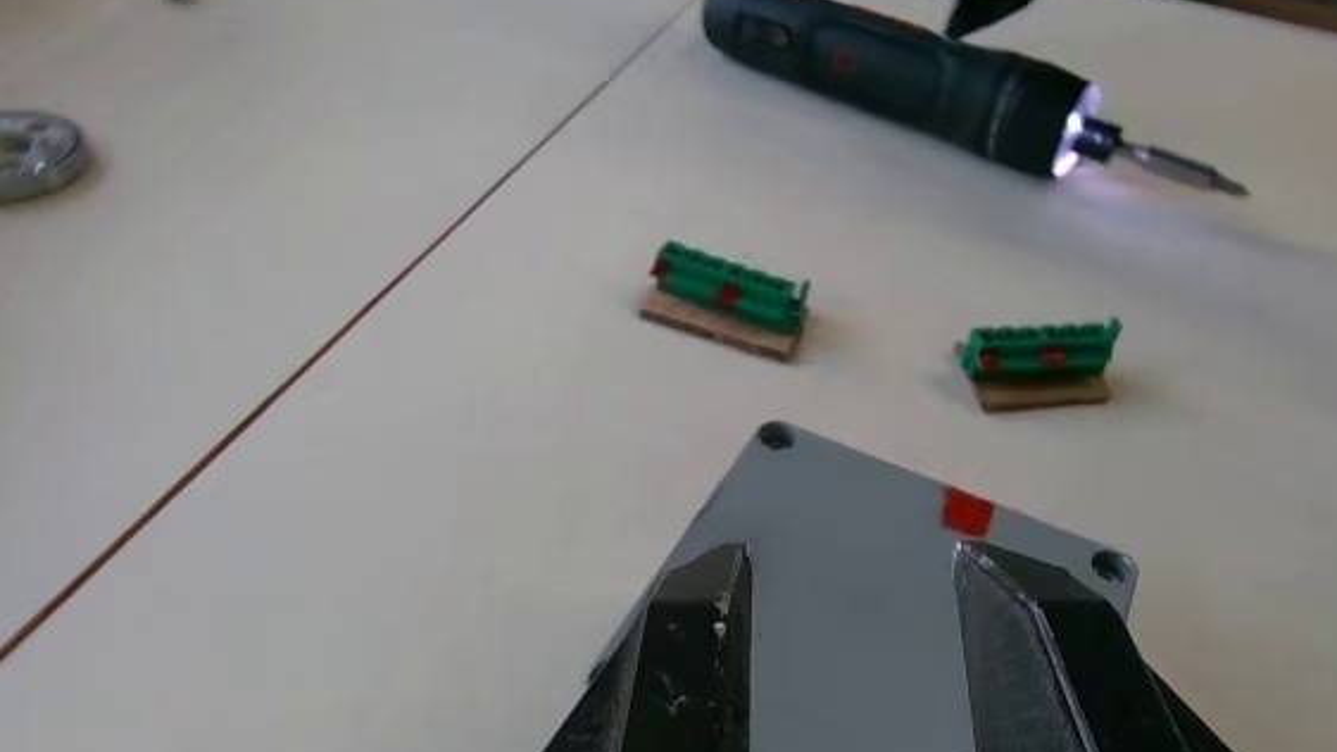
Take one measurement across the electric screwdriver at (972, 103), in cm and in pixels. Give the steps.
Real size ~ 3.8 cm
Edge pixels: (957, 144), (993, 51)
Size in pixels = sqrt((993 - 957)**2 + (144 - 51)**2) = 100 px
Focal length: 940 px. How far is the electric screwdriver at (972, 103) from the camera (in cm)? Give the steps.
Depth = focal length * real size / size in pixels = 940 * 3.8 / 100 = 35.7 cm
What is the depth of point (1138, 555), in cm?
24.6
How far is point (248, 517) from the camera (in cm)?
22.6
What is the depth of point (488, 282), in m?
0.296
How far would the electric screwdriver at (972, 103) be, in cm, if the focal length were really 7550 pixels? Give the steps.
Depth = focal length * real size / size in pixels = 7550 * 3.8 / 100 = 286.9 cm
